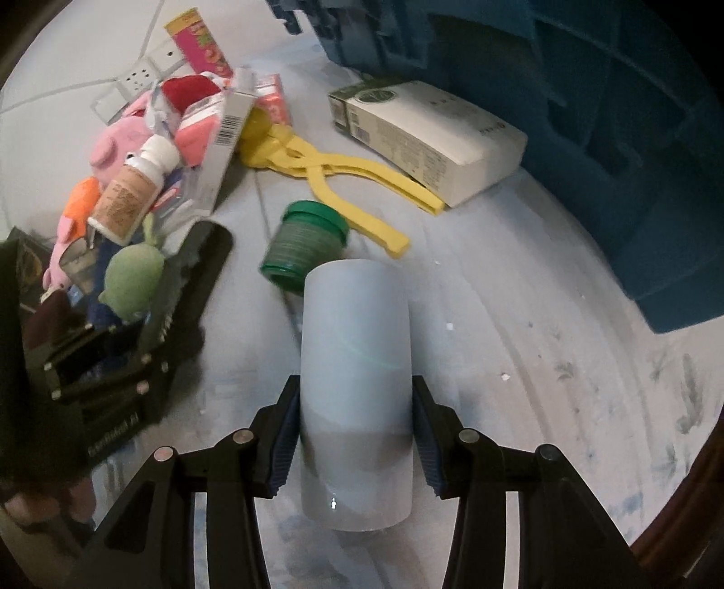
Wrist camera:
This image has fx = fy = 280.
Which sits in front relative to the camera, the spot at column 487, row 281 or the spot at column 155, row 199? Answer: The spot at column 487, row 281, I think.
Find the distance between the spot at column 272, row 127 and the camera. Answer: Somewhere near 19.6 centimeters.
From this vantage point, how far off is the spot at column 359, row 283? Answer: 10.6 centimeters.
